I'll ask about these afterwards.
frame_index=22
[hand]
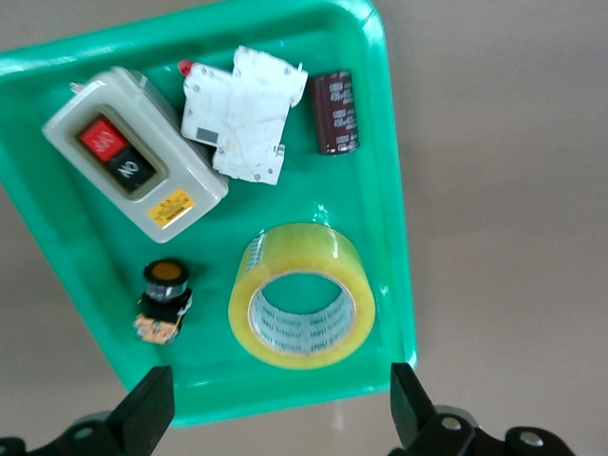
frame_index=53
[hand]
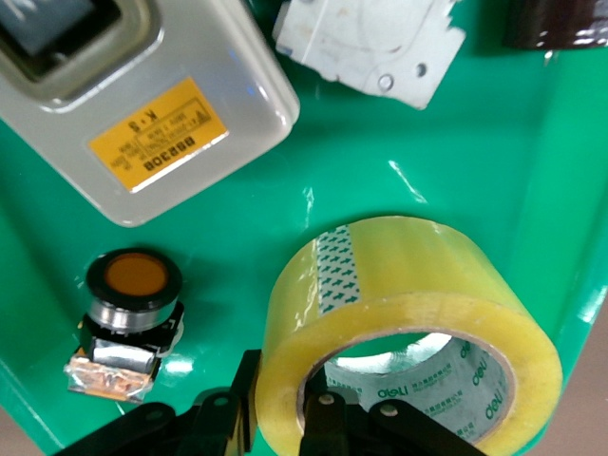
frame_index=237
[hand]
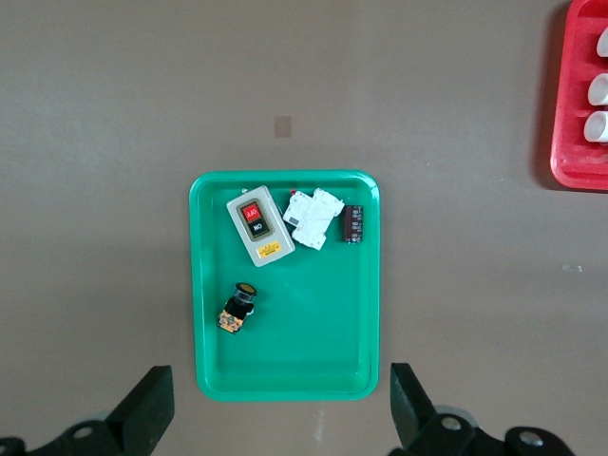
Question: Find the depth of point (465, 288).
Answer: ~54.9 cm.

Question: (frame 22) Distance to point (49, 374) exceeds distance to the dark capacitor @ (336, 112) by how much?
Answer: ~12.6 cm.

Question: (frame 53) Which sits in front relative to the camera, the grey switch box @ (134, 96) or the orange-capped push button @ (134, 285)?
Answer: The grey switch box.

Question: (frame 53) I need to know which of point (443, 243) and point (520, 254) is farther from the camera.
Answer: Point (520, 254).

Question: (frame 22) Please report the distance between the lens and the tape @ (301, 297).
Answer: ~33.1 cm.

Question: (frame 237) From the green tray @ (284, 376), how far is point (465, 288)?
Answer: ~30.3 cm.

